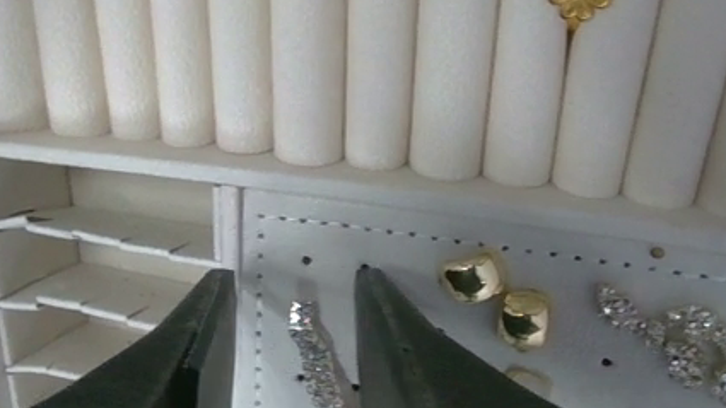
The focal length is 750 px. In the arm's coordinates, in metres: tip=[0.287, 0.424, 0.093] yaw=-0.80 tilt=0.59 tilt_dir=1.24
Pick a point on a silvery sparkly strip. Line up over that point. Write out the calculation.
Silvery sparkly strip: at (320, 366)
Spot straight below the gripper: (302, 272)
Gap right in the picture ≈ 0.004 m
Gap up in the picture ≈ -0.022 m
Picture right, in the arm's axes = (cos(yaw), sin(yaw)) = (cos(-0.80), sin(-0.80)) = (0.697, -0.717)
Picture up, in the arm's axes = (-sin(yaw), cos(yaw)) = (0.717, 0.697)
Move = gap right * picture right + gap up * picture up = 0.004 * (0.697, -0.717) + (-0.022) * (0.717, 0.697) = (-0.013, -0.018) m
Target = tip + move = (0.287, 0.424) + (-0.013, -0.018) = (0.274, 0.406) m
Length of the move = sqrt((-0.013)^2 + (-0.018)^2) = 0.022 m
Lined up before moving (within 0.02 m)? 0.022 >= 0.02, so no
